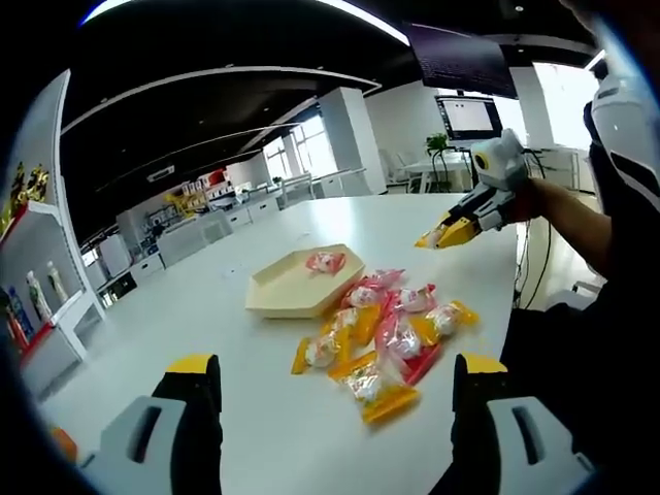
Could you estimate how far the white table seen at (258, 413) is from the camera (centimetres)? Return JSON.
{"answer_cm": 16.4}
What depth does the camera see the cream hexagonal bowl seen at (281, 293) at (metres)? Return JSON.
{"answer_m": 0.368}
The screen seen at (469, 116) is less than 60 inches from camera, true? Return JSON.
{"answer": true}
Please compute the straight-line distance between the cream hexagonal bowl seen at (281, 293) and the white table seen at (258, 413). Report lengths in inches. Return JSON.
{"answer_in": 8.8}
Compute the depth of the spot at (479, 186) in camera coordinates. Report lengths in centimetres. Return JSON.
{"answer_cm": 28.6}
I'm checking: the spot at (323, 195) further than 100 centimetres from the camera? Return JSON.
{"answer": true}
